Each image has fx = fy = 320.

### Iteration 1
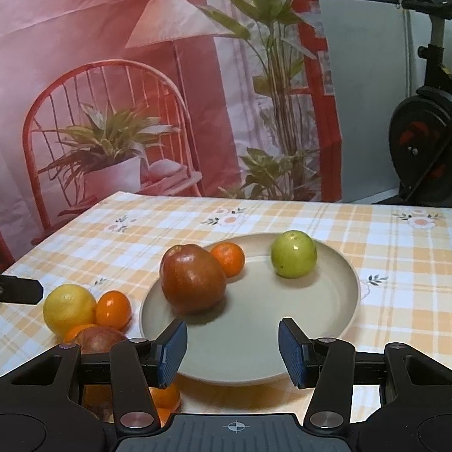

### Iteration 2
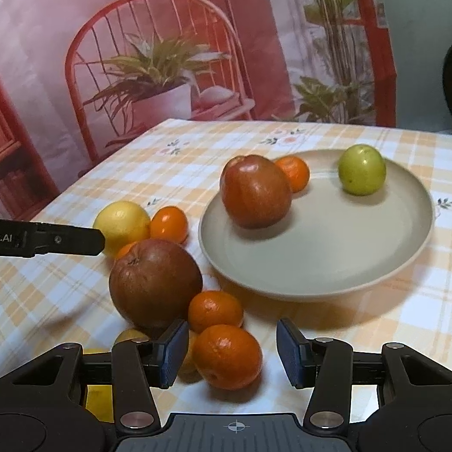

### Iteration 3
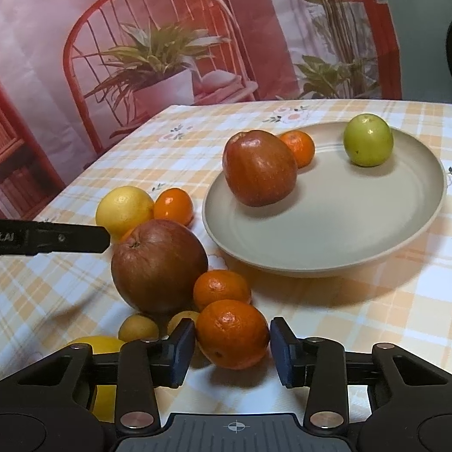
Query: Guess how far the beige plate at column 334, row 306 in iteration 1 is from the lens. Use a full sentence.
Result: The beige plate at column 334, row 306 in iteration 1 lies at roughly 27.1 cm from the camera.
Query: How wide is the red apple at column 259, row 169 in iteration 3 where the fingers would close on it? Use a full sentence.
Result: To grasp the red apple at column 259, row 169 in iteration 3, the gripper must open about 6.0 cm.
